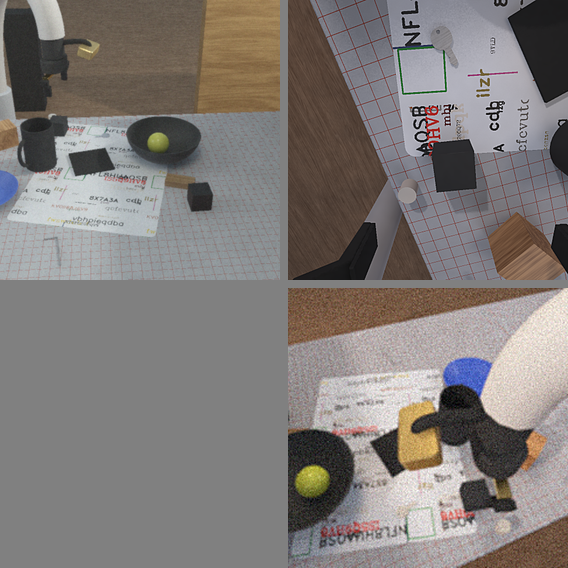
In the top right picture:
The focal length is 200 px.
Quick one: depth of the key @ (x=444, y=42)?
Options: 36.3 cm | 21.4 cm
21.4 cm
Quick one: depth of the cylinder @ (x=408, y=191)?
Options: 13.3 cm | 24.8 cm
24.8 cm
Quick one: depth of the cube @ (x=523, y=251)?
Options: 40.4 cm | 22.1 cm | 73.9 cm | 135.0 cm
22.1 cm
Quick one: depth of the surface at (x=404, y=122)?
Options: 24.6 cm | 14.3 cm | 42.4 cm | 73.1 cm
24.6 cm
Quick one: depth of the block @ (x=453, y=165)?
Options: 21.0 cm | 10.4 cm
21.0 cm
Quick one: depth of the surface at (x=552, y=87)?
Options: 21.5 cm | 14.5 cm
21.5 cm
